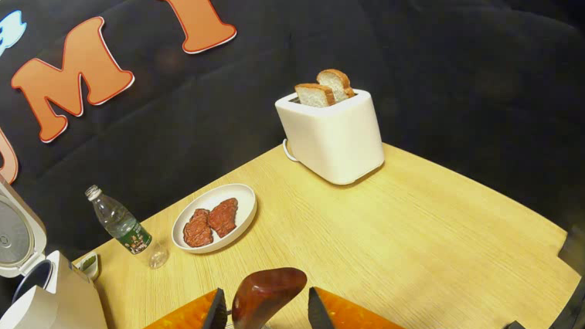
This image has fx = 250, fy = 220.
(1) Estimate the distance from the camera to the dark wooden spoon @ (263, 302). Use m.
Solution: 0.095
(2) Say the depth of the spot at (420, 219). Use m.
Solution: 0.304
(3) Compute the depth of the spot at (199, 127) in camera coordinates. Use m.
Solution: 0.679
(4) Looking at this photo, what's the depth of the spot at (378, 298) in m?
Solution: 0.225
